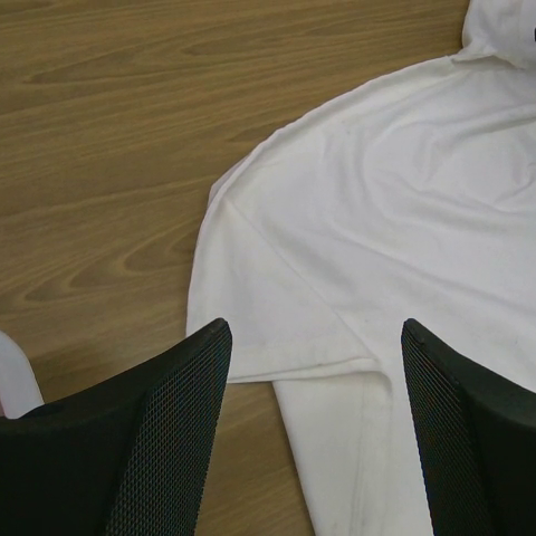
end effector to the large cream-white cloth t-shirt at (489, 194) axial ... 22.6 centimetres
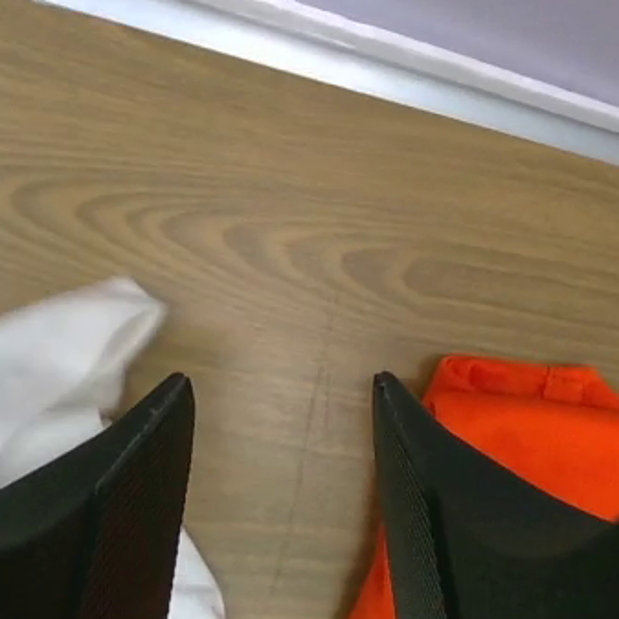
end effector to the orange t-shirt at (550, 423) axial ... 3.7 centimetres
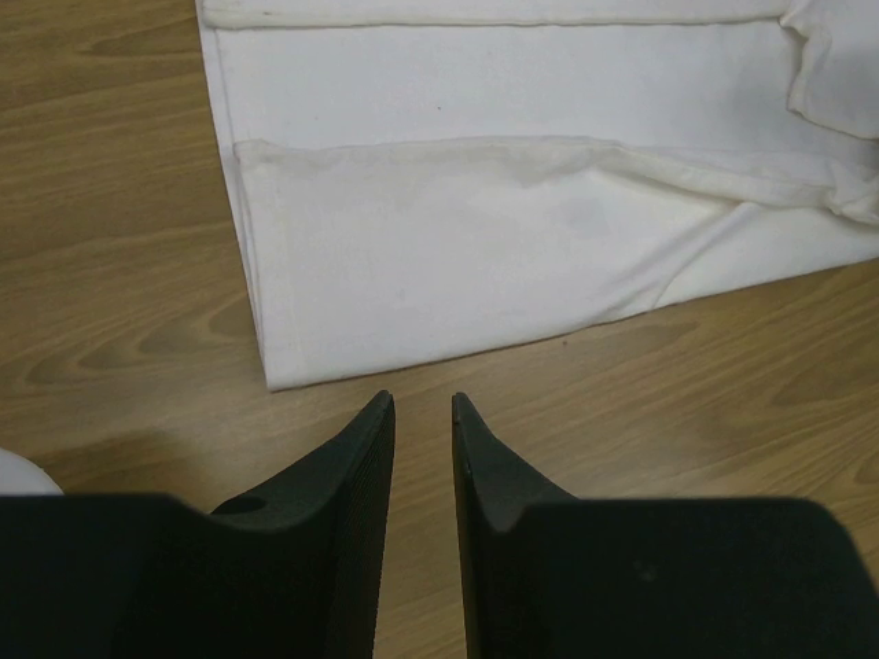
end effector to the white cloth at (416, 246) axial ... 15.6 centimetres
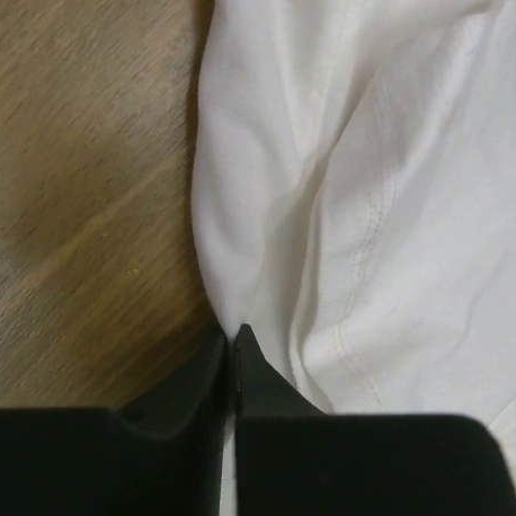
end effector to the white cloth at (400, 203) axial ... 3.4 centimetres
